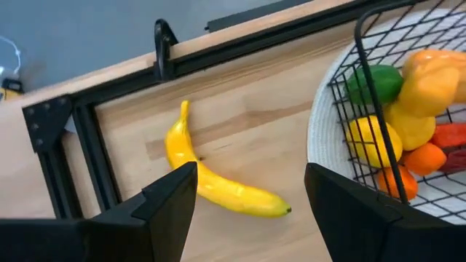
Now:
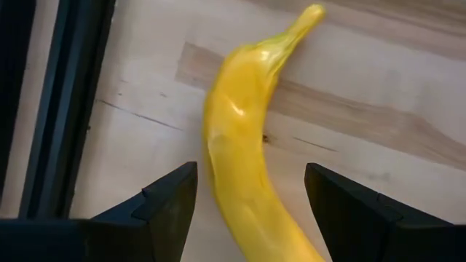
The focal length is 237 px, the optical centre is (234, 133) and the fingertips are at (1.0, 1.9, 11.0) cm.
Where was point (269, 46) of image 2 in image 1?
[177, 124]
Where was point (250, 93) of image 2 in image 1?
[181, 145]
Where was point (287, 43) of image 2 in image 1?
[182, 120]
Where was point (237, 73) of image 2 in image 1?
[172, 142]
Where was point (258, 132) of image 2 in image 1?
[193, 157]
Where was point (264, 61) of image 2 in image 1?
[178, 131]
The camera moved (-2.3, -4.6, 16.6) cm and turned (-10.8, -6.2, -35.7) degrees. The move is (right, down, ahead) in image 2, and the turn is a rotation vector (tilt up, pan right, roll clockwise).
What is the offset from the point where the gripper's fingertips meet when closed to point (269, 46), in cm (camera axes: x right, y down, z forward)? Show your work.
Same point in image 1: (177, 124)
Lens distortion: small
With the camera's turn undone = (177, 124) rotated by (10.8, 6.2, 35.7) degrees = (230, 57)
Parallax in x = 230 - 269 = -39 px
Pixels from centre = 230 - 234 = -4 px
Depth = (focal length * move right - pixels from centre * move ahead) / parallax = (237 * (-2.3) - (-4) * 16.6) / (-39) = (-545.1 - (-66.4)) / (-39) = -478.7 / (-39) = 12.3 cm
Right of the camera = (x - centre x) * depth / focal length = (269 - 234) * 12.3 / 237 = 1.8 cm
Down from the camera = (y - centre y) * depth / focal length = (46 - 133) * 12.3 / 237 = -4.5 cm
From the fingertips = (right, down, depth) - fingertips = (1.8, -4.5, 12.3) - (1.0, 1.9, 11.0) = (0.8, -6.4, 1.3) cm
Between the fingers? no
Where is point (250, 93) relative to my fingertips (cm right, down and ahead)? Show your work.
Same point in image 1: (181, 145)
Lens distortion: small
With the camera's turn undone = (181, 145) rotated by (10.8, 6.2, 35.7) degrees = (222, 77)
Parallax in x = 222 - 250 = -28 px
Pixels from centre = 222 - 234 = -12 px
Depth = (focal length * move right - pixels from centre * move ahead) / parallax = (237 * (-2.3) - (-12) * 16.6) / (-28) = (-545.1 - (-199.2)) / (-28) = -345.9 / (-28) = 12.4 cm
Right of the camera = (x - centre x) * depth / focal length = (250 - 234) * 12.4 / 237 = 0.8 cm
Down from the camera = (y - centre y) * depth / focal length = (93 - 133) * 12.4 / 237 = -2.1 cm
From the fingertips = (right, down, depth) - fingertips = (0.8, -2.1, 12.4) - (1.0, 1.9, 11.0) = (-0.2, -4.0, 1.4) cm
Between the fingers? no
